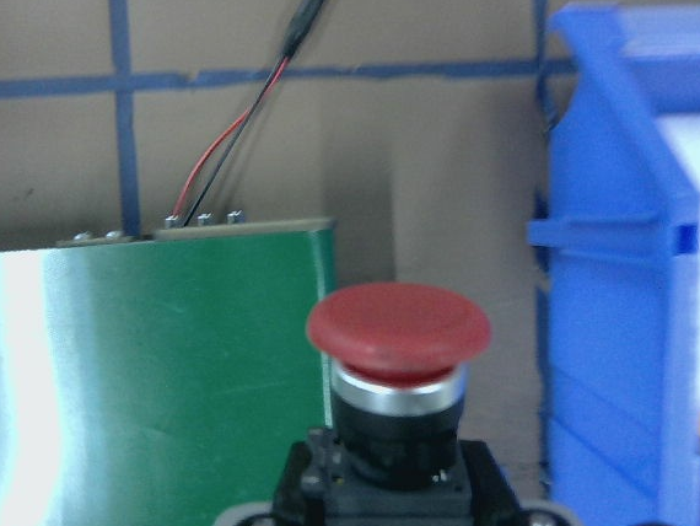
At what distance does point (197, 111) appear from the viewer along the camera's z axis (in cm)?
32.1

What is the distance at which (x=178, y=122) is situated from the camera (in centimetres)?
32.1

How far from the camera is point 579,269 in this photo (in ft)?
0.969

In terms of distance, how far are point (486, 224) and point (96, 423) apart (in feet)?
0.763

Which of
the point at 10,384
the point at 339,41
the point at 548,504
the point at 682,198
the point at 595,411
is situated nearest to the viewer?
the point at 548,504

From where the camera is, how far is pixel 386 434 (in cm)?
12.4

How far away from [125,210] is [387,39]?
177 mm

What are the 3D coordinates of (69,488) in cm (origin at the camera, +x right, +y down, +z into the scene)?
(-13.0, 10.5, 26.3)

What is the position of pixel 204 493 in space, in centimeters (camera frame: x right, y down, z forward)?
(-6.8, 10.8, 26.6)

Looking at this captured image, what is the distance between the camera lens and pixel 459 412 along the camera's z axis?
0.132 metres

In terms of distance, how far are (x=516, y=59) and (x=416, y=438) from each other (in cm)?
27.0

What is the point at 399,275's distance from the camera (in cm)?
33.7

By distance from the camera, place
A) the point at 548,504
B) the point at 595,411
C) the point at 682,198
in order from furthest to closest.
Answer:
1. the point at 595,411
2. the point at 682,198
3. the point at 548,504

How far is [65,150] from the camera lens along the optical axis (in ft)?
1.045

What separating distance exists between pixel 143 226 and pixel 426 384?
0.806 feet

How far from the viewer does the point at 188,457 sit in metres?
0.265

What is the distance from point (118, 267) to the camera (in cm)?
25.6

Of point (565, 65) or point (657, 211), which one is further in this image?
point (565, 65)

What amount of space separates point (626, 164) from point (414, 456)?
16.7 centimetres

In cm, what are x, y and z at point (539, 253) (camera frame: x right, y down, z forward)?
(11.3, -0.5, 34.1)

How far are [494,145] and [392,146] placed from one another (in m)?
0.060

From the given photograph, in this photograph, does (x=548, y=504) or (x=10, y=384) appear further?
(x=10, y=384)

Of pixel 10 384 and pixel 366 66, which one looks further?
pixel 366 66
